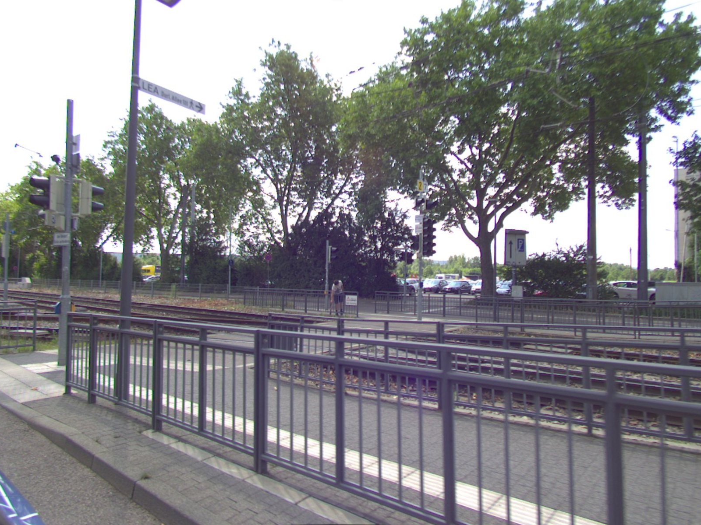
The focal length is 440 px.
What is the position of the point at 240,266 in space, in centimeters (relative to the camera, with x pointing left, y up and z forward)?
(1006, -35, 3972)

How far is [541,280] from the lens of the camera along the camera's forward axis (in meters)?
24.8

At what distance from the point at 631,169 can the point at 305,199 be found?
2192cm

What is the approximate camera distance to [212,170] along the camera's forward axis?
3259cm

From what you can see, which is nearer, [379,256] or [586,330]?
[586,330]

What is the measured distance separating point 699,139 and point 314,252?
23346 mm

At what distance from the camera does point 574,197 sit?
1301 inches

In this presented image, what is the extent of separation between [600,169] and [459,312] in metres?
13.8

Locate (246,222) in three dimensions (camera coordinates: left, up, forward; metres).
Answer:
(9.46, 3.46, 39.18)

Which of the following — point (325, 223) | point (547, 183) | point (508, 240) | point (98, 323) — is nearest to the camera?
point (98, 323)

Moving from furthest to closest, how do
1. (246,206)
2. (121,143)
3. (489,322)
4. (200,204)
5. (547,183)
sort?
1. (200,204)
2. (246,206)
3. (547,183)
4. (489,322)
5. (121,143)

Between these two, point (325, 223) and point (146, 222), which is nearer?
point (325, 223)

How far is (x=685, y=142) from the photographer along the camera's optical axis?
802 inches

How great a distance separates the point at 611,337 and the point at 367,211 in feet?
58.0

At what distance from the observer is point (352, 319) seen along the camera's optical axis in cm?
1334

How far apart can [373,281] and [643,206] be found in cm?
1665

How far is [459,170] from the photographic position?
28916 millimetres

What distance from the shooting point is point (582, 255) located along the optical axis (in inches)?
952

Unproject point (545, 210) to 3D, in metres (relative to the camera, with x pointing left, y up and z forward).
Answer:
(-13.96, 3.61, 31.65)

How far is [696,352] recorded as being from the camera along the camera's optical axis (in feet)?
30.0

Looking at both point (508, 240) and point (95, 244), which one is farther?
point (95, 244)

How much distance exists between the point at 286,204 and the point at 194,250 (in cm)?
1388

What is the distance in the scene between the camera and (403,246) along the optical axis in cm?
3232
